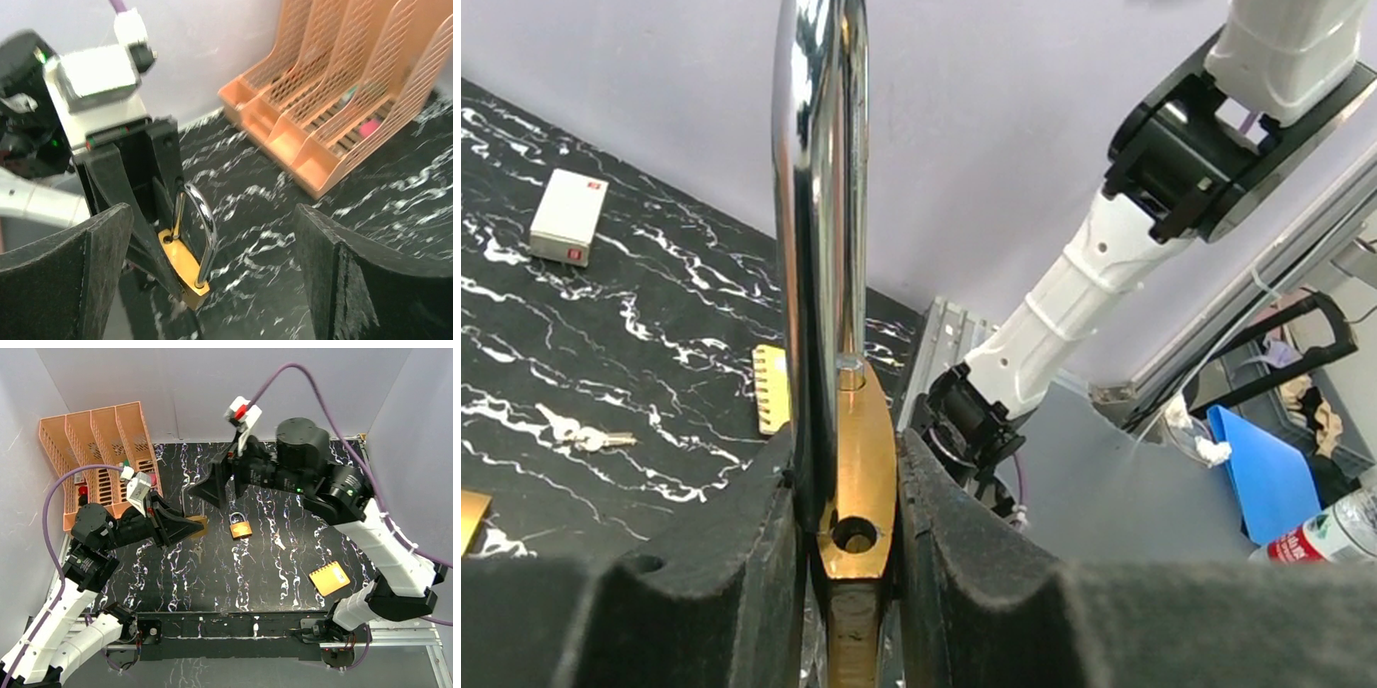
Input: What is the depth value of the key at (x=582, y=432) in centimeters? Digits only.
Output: 52.4
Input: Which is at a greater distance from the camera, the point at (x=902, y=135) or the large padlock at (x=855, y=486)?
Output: point at (x=902, y=135)
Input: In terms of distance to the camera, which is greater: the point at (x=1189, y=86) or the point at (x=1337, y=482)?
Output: point at (x=1337, y=482)
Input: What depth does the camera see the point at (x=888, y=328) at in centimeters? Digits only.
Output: 81.6
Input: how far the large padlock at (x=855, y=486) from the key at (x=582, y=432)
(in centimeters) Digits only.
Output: 49.5
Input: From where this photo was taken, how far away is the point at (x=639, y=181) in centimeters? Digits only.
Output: 78.6
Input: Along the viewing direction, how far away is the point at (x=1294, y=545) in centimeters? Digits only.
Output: 76.2
